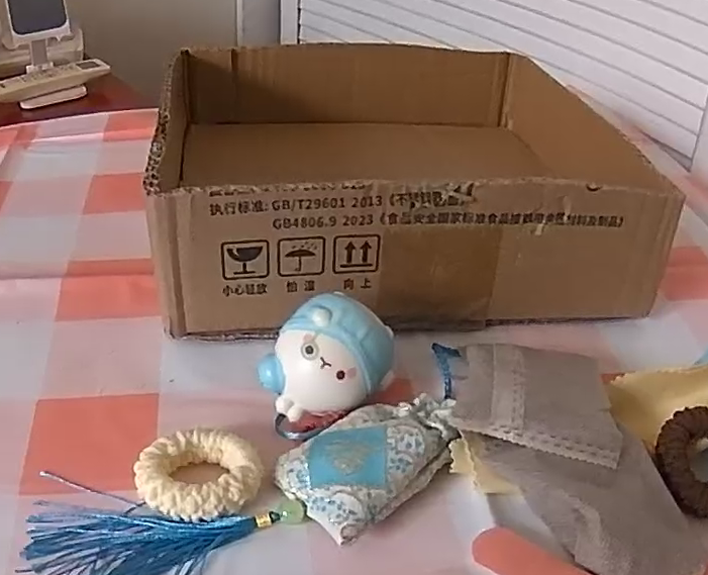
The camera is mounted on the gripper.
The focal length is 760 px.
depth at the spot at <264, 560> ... 249 mm
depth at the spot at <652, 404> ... 307 mm
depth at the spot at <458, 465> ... 279 mm
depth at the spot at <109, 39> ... 1043 mm
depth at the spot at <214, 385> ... 324 mm
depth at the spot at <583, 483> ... 262 mm
